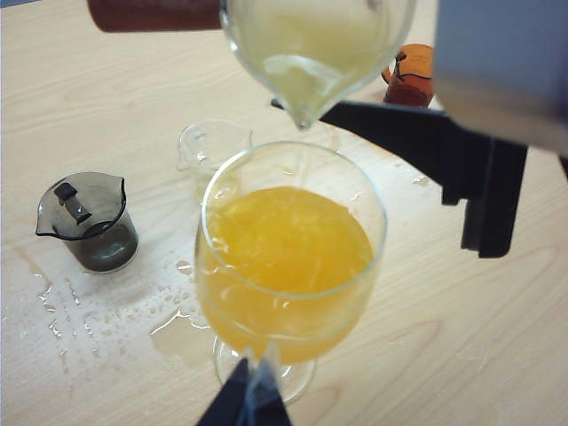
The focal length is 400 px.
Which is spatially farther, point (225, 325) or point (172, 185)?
point (172, 185)

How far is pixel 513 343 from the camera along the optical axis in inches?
13.01

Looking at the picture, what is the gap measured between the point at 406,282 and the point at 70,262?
0.923ft

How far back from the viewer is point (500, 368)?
0.318 meters

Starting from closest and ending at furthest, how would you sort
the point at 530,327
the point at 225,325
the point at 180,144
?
the point at 225,325 < the point at 530,327 < the point at 180,144

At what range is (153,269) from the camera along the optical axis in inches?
13.18

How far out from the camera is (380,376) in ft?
1.003

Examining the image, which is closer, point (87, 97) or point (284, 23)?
point (284, 23)

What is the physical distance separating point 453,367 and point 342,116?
0.816ft

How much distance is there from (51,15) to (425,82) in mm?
459

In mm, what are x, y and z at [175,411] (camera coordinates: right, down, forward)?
(-80, 136, 280)

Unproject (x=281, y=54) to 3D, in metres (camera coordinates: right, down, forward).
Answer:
(-0.003, -0.052, 0.132)

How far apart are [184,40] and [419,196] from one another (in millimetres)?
341

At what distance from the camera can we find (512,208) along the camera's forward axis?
14.4 cm

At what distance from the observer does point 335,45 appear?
131mm

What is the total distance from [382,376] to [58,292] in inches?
10.20

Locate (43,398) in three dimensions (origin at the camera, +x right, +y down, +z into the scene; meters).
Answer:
(-0.170, 0.126, 0.276)

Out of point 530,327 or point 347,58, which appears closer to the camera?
point 347,58

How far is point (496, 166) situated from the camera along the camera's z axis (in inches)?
5.49

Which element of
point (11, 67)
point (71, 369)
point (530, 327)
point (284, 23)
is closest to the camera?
point (284, 23)

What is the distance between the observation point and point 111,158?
0.393 m

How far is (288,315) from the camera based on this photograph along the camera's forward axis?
0.482ft

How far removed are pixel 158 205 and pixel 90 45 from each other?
24.9 centimetres
